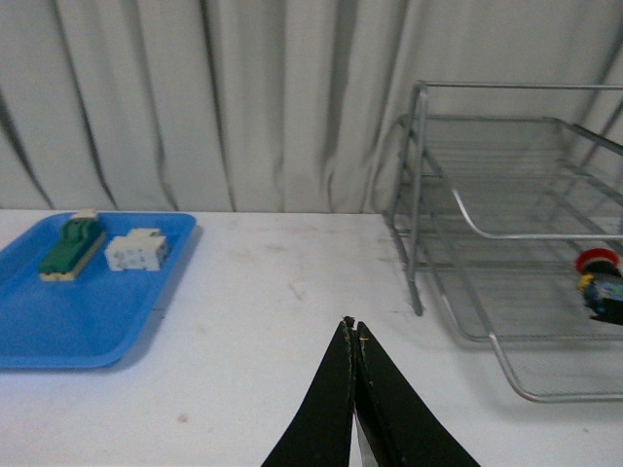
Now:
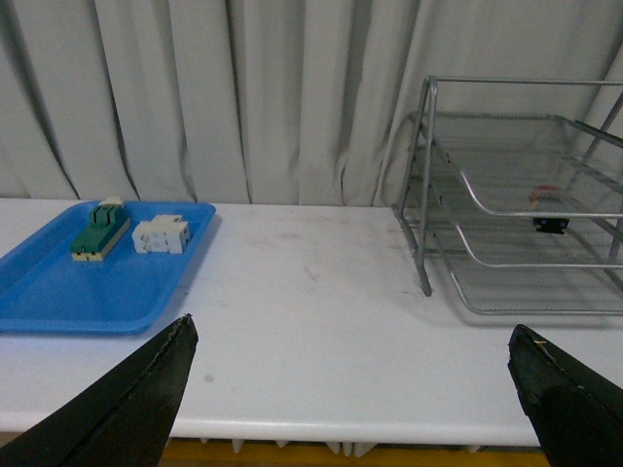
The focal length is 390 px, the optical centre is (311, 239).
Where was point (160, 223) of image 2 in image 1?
[135, 238]
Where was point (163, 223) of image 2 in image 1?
[138, 238]
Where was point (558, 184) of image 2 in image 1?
[554, 189]
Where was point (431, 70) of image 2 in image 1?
[422, 71]
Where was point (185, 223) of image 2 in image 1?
[162, 238]
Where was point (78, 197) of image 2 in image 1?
[51, 207]
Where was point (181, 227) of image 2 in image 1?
[158, 242]
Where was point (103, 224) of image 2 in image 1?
[75, 240]
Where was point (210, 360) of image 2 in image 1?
[185, 396]
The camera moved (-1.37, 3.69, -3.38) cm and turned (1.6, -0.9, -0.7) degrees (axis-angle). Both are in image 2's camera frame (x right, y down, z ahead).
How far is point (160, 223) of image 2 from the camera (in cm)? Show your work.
Same point in image 1: (135, 238)
Lens distortion: small
Without the rotation = (135, 238) rotated by (-1.6, 0.9, 0.7) degrees = (142, 247)
Disparity in y = 247 - 223 = 24 px
Pixels from centre = 247 - 239 = 8 px
Depth = (focal length * move down - pixels from centre * move ahead) / disparity = (390 * 3.69 - 8 * (-3.38)) / 24 = (1439.1 - (-27.04)) / 24 = 1466.14 / 24 = 61.1 cm
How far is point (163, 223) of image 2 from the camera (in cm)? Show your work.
Same point in image 1: (138, 238)
Lens distortion: small
Without the rotation = (138, 238) rotated by (-1.6, 0.9, 0.7) degrees = (145, 247)
Disparity in y = 247 - 223 = 24 px
Pixels from centre = 247 - 239 = 8 px
Depth = (focal length * move down - pixels from centre * move ahead) / disparity = (390 * 3.69 - 8 * (-3.38)) / 24 = (1439.1 - (-27.04)) / 24 = 1466.14 / 24 = 61.1 cm
